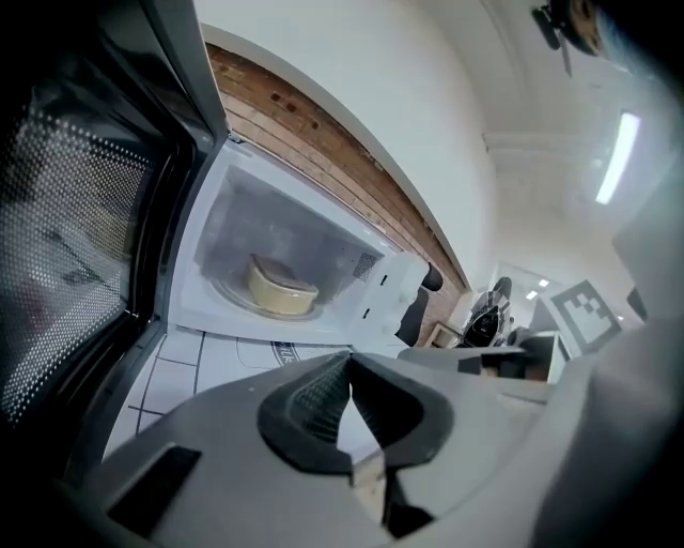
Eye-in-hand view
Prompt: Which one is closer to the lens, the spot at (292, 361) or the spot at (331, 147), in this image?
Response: the spot at (292, 361)

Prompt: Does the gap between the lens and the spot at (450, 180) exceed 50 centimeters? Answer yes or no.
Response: yes

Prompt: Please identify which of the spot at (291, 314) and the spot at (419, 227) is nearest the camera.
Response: the spot at (291, 314)

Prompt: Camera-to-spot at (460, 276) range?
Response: roughly 195.0 centimeters

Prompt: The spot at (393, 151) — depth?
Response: roughly 59.5 centimeters

